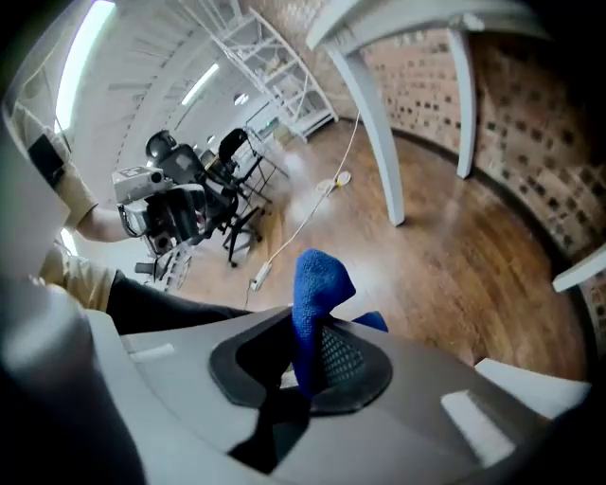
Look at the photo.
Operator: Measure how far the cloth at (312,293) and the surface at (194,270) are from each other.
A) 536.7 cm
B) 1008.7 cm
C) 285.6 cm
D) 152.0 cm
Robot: C
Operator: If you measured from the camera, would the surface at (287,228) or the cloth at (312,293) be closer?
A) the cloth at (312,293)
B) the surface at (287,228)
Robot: A
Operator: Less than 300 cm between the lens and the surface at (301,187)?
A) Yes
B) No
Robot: A
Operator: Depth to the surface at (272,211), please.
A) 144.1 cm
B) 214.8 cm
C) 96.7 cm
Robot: A
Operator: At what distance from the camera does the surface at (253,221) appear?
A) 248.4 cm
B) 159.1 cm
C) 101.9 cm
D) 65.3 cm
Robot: B
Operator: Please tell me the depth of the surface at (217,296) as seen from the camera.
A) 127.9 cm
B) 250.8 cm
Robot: A
